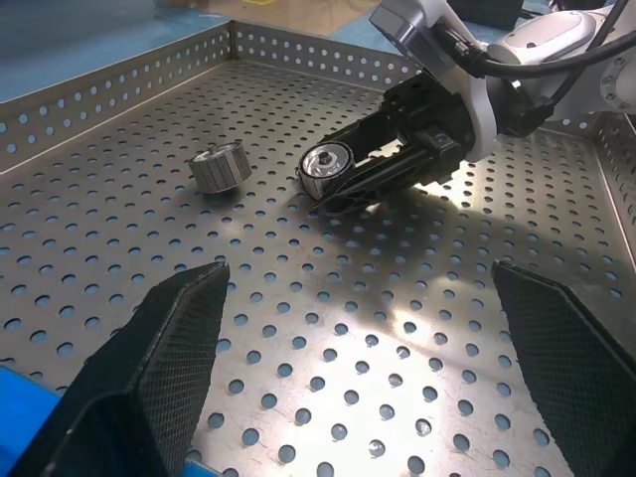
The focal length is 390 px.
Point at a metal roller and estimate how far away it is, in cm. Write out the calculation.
Position in the image: (220, 168)
Endpoints: (195, 179), (246, 156)
Apparent size = √((246 - 195)² + (179 - 156)²) = 56 px
True size ≈ 3.4 cm
Distance from the camera = focal length · true size / apparent size = 390 · 3.4 / 56 = 23.7 cm
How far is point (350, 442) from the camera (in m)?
0.144
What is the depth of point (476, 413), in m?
0.155
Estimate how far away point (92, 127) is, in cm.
30.9
